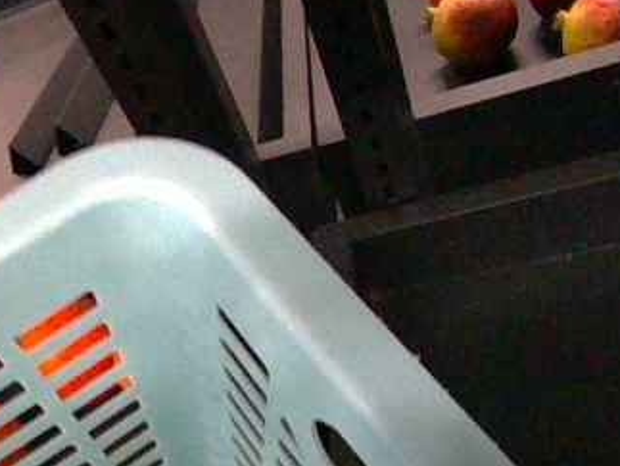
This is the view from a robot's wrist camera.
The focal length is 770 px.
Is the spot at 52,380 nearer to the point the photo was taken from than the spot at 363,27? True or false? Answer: True
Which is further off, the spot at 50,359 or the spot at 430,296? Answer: The spot at 430,296
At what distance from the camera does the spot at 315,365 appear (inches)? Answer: About 6 inches
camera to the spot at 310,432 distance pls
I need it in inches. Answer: About 7 inches
